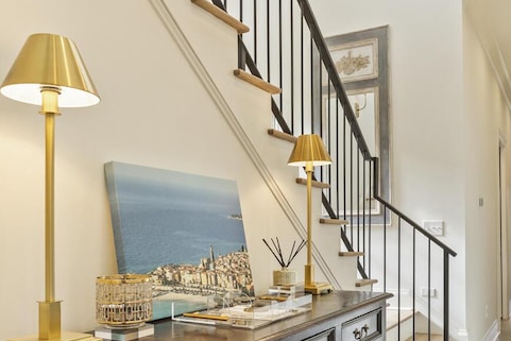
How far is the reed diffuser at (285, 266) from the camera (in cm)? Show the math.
Edges: (276, 237), (276, 288)
Actual span ≈ 21.7 cm
Span in pixels = 288 - 237 = 51 px
Focal length ≈ 530 px
Depth = focal length · actual span / span in pixels = 530 · 21.7 / 51 = 225.5 cm
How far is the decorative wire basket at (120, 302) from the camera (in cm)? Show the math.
Edges: (95, 301), (152, 301)
Actual span ≈ 14.3 cm
Span in pixels = 152 - 95 = 57 px
Depth = focal length · actual span / span in pixels = 530 · 14.3 / 57 = 133.0 cm
